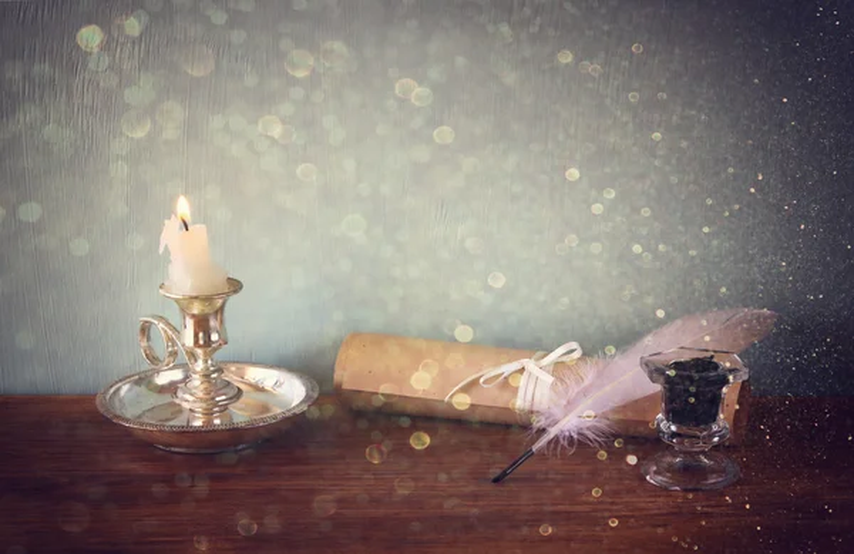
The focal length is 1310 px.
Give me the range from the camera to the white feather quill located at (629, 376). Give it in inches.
Depth: 32.6 inches.

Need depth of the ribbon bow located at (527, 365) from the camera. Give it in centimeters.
I'd estimate 85.4 centimeters.

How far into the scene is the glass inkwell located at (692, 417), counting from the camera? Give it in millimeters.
About 780 millimeters from the camera.

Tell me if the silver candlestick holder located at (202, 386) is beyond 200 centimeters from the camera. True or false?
false

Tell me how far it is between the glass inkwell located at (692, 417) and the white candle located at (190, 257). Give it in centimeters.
It comes to 31.9 centimeters.

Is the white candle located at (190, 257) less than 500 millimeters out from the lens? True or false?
false

